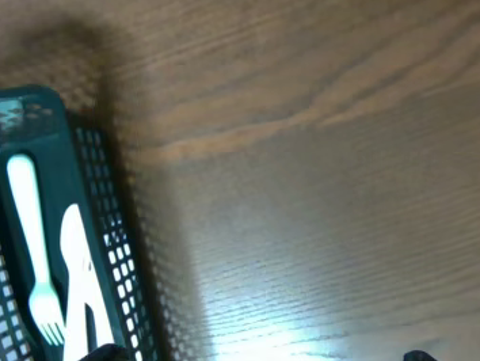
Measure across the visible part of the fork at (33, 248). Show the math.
Real span ≈ 15.6 cm
Edges: (15, 155), (52, 344)
Apparent span = √((52 - 15)² + (344 - 155)²) = 193 px
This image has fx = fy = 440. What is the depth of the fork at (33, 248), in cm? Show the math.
Distance from the camera = focal length × real span / apparent span = 440 × 15.6 / 193 = 35.6 cm
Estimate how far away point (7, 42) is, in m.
0.346
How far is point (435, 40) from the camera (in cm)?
31.1
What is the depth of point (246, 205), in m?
0.342
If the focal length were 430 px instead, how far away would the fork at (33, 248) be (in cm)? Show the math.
Distance from the camera = focal length × real span / apparent span = 430 × 15.6 / 193 = 34.8 cm
